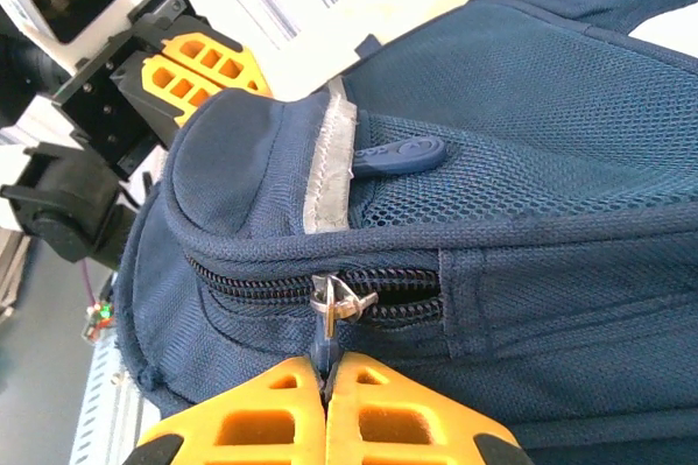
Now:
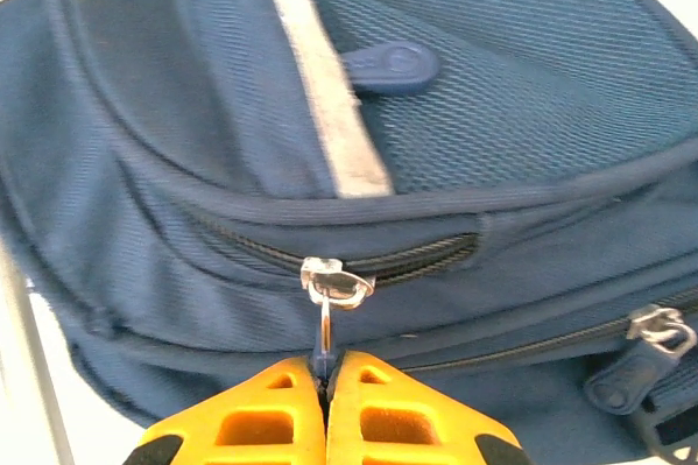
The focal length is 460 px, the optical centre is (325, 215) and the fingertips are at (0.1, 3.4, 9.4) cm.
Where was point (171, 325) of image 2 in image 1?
[196, 386]
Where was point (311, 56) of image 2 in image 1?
[330, 147]
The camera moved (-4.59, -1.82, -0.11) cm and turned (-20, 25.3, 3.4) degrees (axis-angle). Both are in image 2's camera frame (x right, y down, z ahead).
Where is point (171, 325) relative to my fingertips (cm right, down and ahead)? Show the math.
In image 1: (196, 386)
Lens distortion: small
Without the rotation = (196, 386) rotated by (20, -25.3, -3.4) degrees = (-44, 251)
Parallax in x = -44 − 171 = -215 px
Pixels from centre = -44 − 325 = -369 px
Depth = (focal length × move right − pixels from centre × move ahead) / parallax = (460 × (-4.59) − (-369) × (-0.11)) / (-215) = (-2111.4 − 40.59) / (-215) = -2151.99 / (-215) = 10.0 cm
Right of the camera = (x − centre x) × depth / focal length = (171 − 325) × 10.0 / 460 = -3.3 cm
Down from the camera = (y − centre y) × depth / focal length = (325 − 215) × 10.0 / 460 = 2.4 cm
Offset = (right, down, depth) − fingertips = (-3.3, 2.4, 10.0) − (0.1, 3.4, 9.4) = (-3.4, -1.0, 0.6) cm
If I closed now, would that point be between the fingertips? maybe
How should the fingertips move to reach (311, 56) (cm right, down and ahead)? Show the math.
In image 1: (330, 147)
Lens distortion: small
Without the rotation = (330, 147) rotated by (20, -25.3, -3.4) degrees = (86, -49)
Parallax in x = 86 − 311 = -225 px
Pixels from centre = 86 − 325 = -239 px
Depth = (focal length × move right − pixels from centre × move ahead) / parallax = (460 × (-4.59) − (-239) × (-0.11)) / (-225) = (-2111.4 − 26.29) / (-225) = -2137.69 / (-225) = 9.5 cm
Right of the camera = (x − centre x) × depth / focal length = (311 − 325) × 9.5 / 460 = -0.3 cm
Down from the camera = (y − centre y) × depth / focal length = (56 − 215) × 9.5 / 460 = -3.3 cm
Offset = (right, down, depth) − fingertips = (-0.3, -3.3, 9.5) − (0.1, 3.4, 9.4) = (-0.4, -6.7, 0.1) cm
If I closed now, would that point be between the fingertips? no
